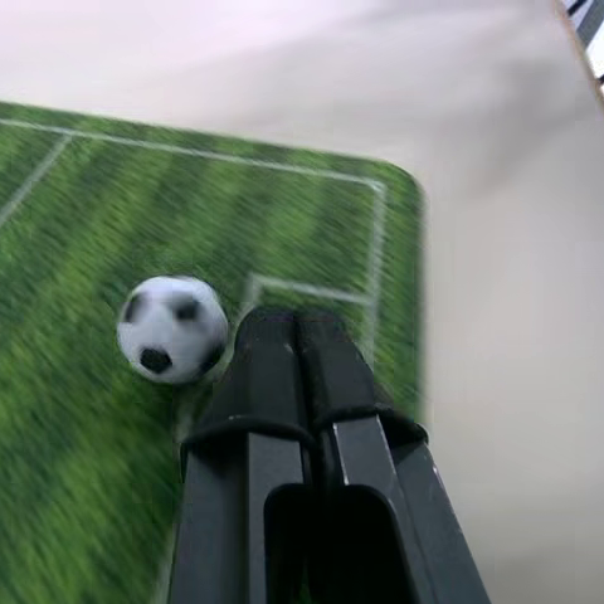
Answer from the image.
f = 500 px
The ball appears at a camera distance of 96 mm.
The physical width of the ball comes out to 23 mm.
